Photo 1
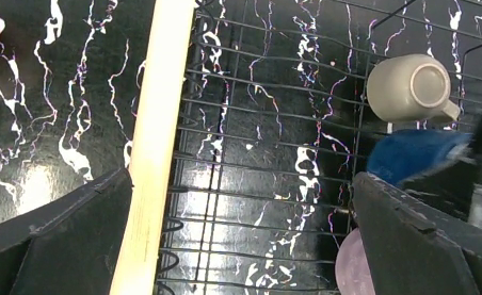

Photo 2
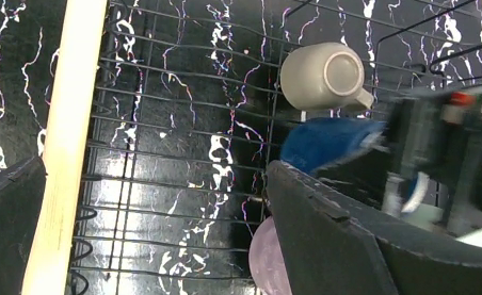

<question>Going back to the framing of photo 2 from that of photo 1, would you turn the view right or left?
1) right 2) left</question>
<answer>1)</answer>
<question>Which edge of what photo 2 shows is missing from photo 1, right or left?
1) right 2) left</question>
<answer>1)</answer>
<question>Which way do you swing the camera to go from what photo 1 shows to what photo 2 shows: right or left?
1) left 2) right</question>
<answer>2)</answer>
